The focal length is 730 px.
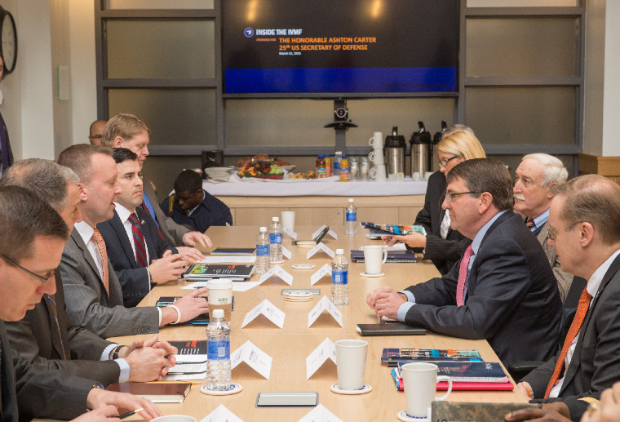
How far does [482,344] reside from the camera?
2199 millimetres

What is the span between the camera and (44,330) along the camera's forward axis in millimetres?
2045

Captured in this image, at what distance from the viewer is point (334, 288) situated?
2.69 m

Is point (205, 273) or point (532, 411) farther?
point (205, 273)

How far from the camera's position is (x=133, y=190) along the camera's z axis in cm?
328

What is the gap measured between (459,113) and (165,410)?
5.47m

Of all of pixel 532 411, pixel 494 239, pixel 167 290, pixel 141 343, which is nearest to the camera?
pixel 532 411

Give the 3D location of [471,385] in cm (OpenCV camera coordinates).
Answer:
(39, 42, 179)

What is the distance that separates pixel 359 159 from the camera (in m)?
6.60

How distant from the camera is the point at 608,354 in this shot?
6.01 feet

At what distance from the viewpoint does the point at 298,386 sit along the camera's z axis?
1.84 m

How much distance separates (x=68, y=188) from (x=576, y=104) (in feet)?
18.6

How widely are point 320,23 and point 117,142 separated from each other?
312 cm

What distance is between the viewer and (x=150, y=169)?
6.92 meters

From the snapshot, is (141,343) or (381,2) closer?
(141,343)

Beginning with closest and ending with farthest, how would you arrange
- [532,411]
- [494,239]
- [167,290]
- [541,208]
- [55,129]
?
[532,411], [494,239], [167,290], [541,208], [55,129]

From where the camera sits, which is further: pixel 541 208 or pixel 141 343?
pixel 541 208

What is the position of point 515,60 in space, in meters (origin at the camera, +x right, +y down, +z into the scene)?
(1.88, -1.38, 6.73)

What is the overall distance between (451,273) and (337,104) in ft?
13.3

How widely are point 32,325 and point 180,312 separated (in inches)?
20.3

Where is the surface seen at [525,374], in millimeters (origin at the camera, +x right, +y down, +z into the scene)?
(714, 540, 2434)

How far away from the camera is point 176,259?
3.13 m

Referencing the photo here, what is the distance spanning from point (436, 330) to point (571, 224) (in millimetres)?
522
